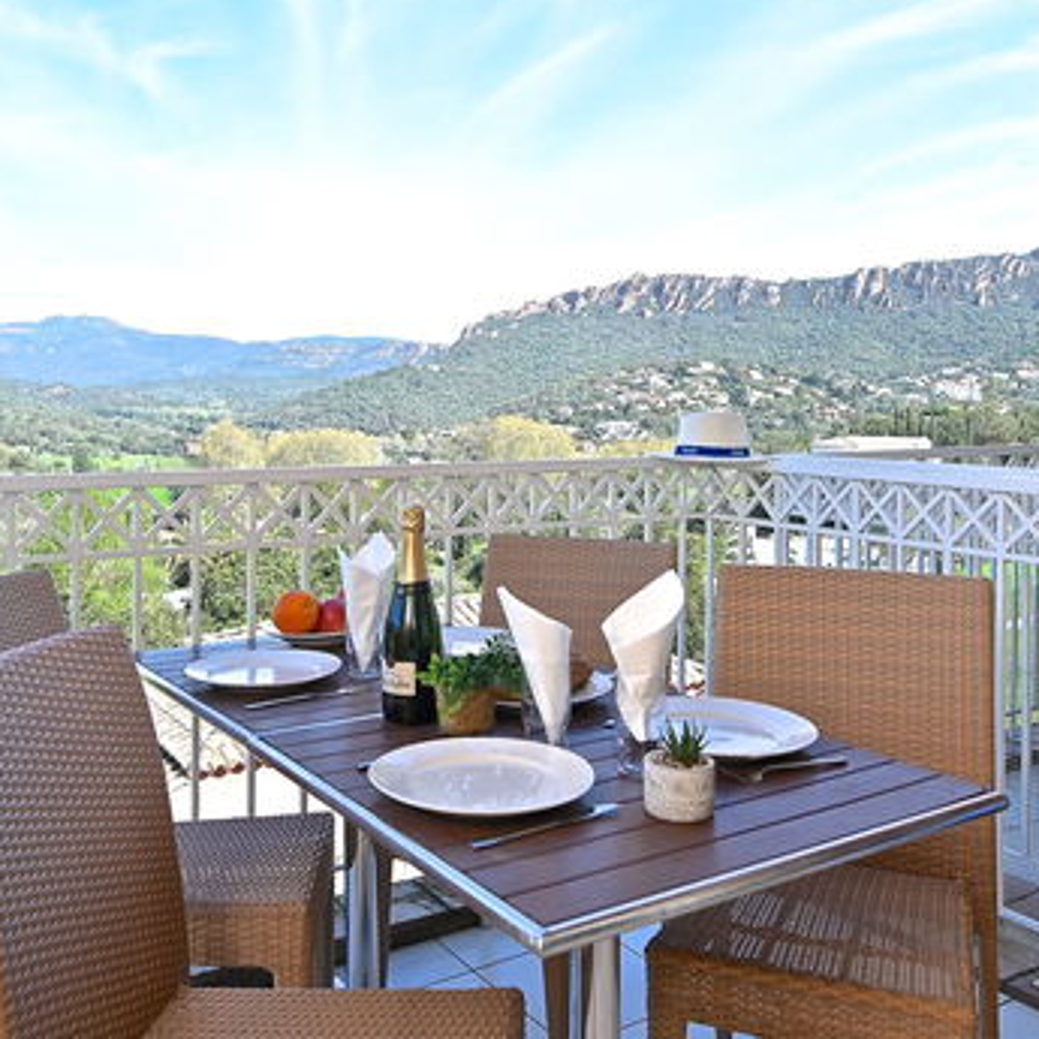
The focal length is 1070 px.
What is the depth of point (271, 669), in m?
2.03
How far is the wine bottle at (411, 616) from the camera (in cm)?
182.5
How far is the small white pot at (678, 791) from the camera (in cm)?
132.3
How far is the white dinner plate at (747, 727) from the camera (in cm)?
168.3
